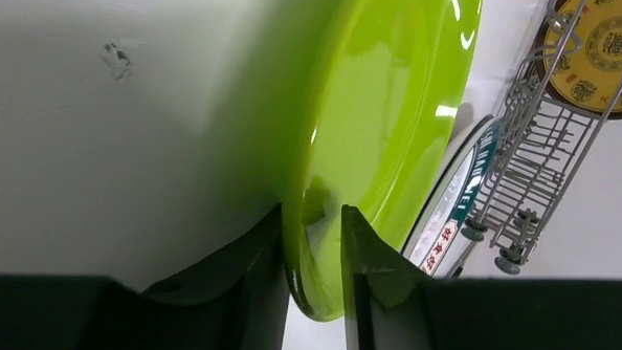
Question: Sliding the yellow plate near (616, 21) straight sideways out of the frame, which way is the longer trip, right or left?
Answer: left

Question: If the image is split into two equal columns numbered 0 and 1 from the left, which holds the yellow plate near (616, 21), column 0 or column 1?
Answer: column 1

